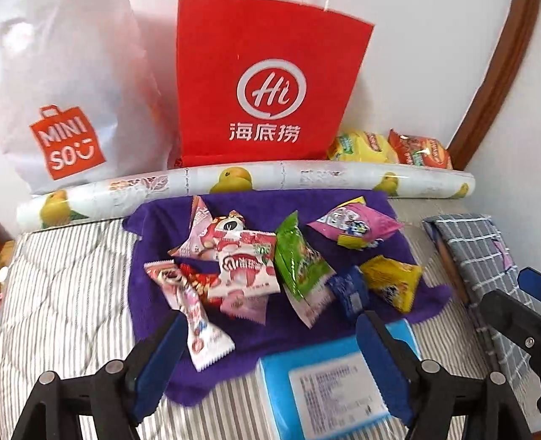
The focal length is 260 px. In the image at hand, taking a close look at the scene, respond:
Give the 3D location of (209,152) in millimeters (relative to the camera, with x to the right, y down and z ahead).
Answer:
(-85, -95, 349)

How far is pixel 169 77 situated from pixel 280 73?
7.22 inches

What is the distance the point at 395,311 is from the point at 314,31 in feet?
1.145

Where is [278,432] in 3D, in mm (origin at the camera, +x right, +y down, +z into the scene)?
(6, 159, 148)

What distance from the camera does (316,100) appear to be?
31.3 centimetres

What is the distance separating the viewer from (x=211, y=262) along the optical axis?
293 mm

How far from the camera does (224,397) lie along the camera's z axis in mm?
205

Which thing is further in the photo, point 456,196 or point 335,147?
point 456,196

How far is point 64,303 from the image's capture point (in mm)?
230

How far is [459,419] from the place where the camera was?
0.636 feet

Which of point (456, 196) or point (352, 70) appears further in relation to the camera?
point (456, 196)

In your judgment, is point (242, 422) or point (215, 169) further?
point (215, 169)

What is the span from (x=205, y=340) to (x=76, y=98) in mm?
278

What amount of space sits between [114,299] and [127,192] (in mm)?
129

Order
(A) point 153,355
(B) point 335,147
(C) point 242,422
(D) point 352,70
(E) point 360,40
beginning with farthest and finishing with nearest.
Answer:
1. (B) point 335,147
2. (D) point 352,70
3. (E) point 360,40
4. (C) point 242,422
5. (A) point 153,355

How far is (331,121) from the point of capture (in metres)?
0.347

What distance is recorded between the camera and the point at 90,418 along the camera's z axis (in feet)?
0.509

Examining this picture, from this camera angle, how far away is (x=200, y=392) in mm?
196

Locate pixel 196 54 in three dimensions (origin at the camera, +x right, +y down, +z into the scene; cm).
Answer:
(-8.0, -18.2, 23.2)

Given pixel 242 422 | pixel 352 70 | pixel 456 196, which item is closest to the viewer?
pixel 242 422

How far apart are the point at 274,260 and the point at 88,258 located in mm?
241

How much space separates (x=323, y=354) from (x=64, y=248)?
34.8 cm

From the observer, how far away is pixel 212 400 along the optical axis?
7.91 inches
